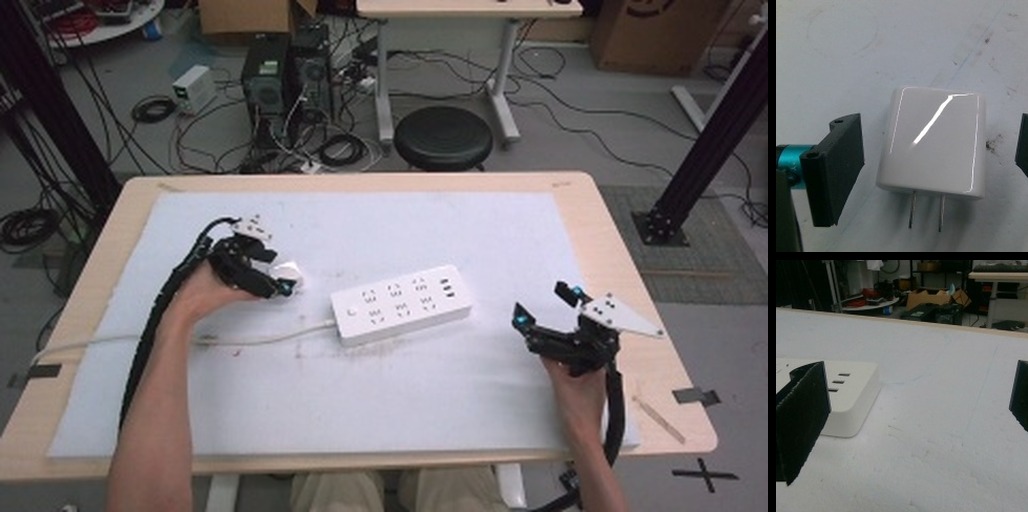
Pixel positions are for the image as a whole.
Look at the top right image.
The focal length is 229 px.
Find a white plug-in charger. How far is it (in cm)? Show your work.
Pixel: (932, 143)
Edges: (882, 153), (983, 163)
Size in the image = √((983 - 882)² + (163 - 153)²) = 101 px
Actual size ≈ 4.4 cm
Depth = focal length × actual size / size in the image = 229 × 4.4 / 101 = 10.0 cm
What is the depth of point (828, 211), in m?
0.071
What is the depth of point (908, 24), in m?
0.163
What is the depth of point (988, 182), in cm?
12.1
